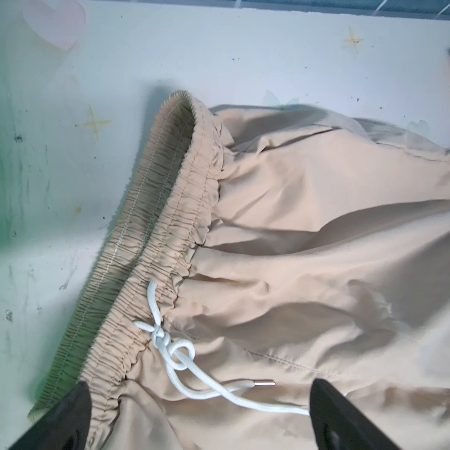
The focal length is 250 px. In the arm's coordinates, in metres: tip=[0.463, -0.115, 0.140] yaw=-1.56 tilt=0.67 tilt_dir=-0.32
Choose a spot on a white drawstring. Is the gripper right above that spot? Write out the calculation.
White drawstring: pixel (167, 347)
Spot straight below the gripper: (162, 336)
Gap right in the picture ≈ 0.005 m
Gap up in the picture ≈ -0.008 m
Picture right, in the arm's axes = (cos(yaw), sin(yaw)) = (cos(-1.56), sin(-1.56)) = (0.011, -1.000)
Picture up, in the arm's axes = (-sin(yaw), cos(yaw)) = (1.000, 0.011)
Move = gap right · picture right + gap up · picture up = 0.005 · (0.011, -1.000) + (-0.008) · (1.000, 0.011) = (-0.008, -0.005) m
Target = tip + move = (0.463, -0.115) + (-0.008, -0.005) = (0.455, -0.120) m
Length of the move = √((-0.008)² + (-0.005)²) = 0.009 m
Lined up (within 0.02 m)? 0.009 < 0.02, so yes
